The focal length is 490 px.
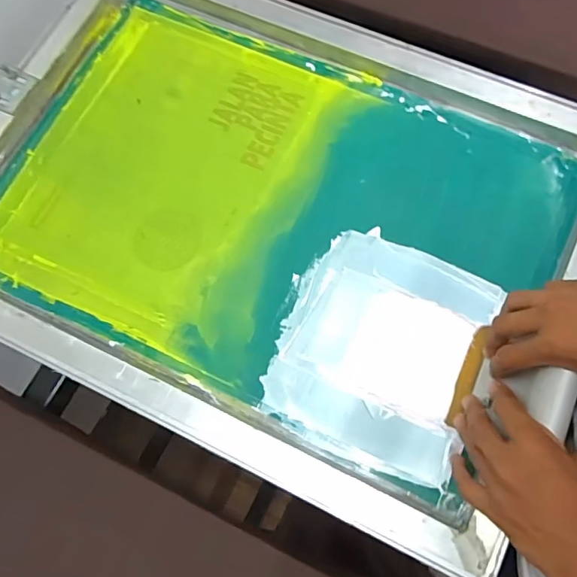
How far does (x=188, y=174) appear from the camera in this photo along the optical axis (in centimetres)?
55.9

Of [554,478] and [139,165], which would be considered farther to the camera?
[139,165]

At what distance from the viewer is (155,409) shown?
18.26 inches

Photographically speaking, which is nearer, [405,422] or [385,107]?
[405,422]

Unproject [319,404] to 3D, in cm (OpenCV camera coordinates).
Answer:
(3.2, 10.9, 45.7)

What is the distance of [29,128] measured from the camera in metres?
0.609

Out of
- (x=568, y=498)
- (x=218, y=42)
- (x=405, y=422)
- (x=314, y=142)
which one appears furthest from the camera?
(x=218, y=42)

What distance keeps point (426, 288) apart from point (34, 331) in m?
0.381

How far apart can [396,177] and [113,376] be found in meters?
0.343

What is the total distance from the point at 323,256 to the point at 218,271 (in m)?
0.109

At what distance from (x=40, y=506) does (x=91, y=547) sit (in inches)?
3.12

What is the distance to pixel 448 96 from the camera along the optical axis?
0.519m

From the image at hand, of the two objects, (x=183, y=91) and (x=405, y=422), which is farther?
(x=183, y=91)

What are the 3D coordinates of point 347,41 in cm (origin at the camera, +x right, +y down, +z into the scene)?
(7.1, -27.5, 54.7)

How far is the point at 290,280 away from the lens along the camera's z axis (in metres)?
0.501

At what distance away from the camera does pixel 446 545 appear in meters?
0.378

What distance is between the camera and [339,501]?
1.336ft

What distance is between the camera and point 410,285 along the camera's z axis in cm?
47.5

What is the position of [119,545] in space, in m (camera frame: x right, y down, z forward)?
(-0.188, 0.297, 0.590)

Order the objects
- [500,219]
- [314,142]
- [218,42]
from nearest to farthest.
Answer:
1. [500,219]
2. [314,142]
3. [218,42]

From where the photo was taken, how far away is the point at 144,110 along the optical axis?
1.948ft

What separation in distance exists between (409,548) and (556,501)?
0.507 feet

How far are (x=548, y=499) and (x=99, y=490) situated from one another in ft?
1.790
